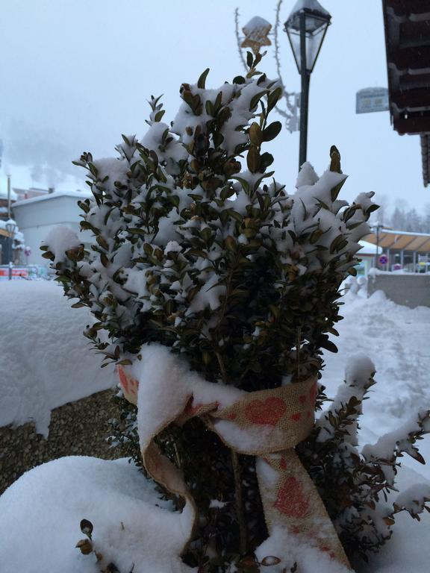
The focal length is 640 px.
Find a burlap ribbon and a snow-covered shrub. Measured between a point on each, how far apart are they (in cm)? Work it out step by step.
Burlap ribbon: at (250, 437), depth ≈ 82.8 cm
Snow-covered shrub: at (215, 271), depth ≈ 82.7 cm
Offset in the image plane ≈ 22.1 cm
Depth offset = 82.8 - 82.7 = 0.1 cm
Straight-line distance = √(offset in the image plane² + depth offset²) = √(22.1² + 0.1²) = 22.1 cm
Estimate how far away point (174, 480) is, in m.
0.83
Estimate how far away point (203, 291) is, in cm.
83.0
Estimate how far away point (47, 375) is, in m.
0.98
